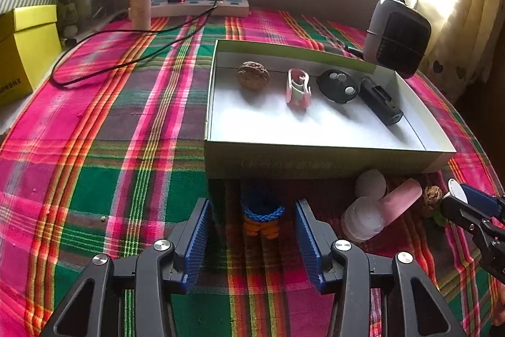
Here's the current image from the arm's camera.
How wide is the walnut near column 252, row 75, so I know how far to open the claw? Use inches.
1.2 in.
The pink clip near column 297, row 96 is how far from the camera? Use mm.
199 mm.
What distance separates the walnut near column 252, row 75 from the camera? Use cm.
19.1 cm.
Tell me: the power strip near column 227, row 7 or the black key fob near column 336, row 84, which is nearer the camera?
The black key fob.
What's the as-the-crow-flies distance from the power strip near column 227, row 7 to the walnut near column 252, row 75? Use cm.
27.6 cm.
